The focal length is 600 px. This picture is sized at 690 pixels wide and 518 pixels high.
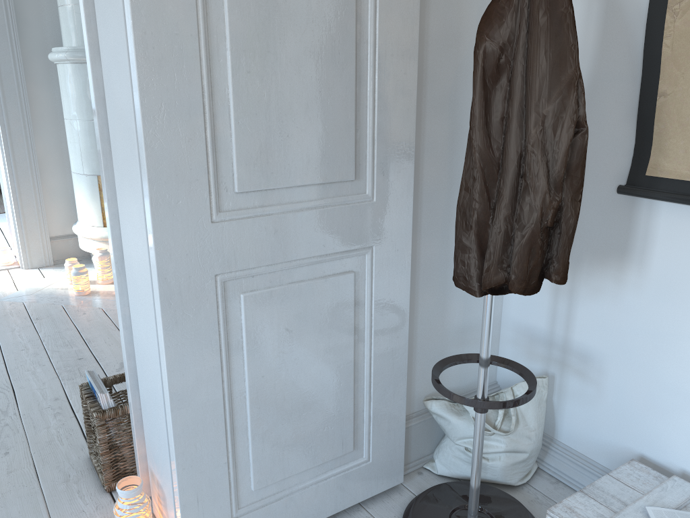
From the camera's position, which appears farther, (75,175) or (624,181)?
(75,175)

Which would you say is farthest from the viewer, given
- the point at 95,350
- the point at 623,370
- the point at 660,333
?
the point at 95,350

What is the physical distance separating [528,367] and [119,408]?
4.14 feet

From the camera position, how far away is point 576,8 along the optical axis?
158 centimetres

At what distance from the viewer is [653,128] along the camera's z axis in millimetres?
1446

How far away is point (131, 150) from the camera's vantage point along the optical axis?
4.04 feet

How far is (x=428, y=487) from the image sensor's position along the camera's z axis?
1.79 m

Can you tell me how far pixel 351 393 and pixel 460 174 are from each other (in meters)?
0.69

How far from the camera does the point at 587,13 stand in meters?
1.55

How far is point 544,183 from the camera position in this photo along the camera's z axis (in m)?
1.16

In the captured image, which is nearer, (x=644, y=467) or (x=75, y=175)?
(x=644, y=467)

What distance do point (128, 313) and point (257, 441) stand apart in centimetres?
47

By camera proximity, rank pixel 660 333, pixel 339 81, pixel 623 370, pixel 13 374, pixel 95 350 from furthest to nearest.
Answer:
pixel 95 350 > pixel 13 374 > pixel 623 370 > pixel 660 333 > pixel 339 81

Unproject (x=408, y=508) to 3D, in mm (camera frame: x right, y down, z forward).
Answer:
(177, 663, 1659)

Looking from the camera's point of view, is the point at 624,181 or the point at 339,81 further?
the point at 624,181

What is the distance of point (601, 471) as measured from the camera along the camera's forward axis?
174cm

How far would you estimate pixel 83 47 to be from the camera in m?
3.30

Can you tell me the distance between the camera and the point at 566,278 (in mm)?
1258

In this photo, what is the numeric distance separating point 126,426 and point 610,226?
148 centimetres

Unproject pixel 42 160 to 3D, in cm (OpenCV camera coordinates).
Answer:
(-193, -70, 381)

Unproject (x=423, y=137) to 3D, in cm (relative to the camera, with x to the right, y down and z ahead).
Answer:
(21, -36, 160)

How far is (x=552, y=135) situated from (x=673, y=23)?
491 millimetres

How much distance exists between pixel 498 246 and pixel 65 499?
143cm
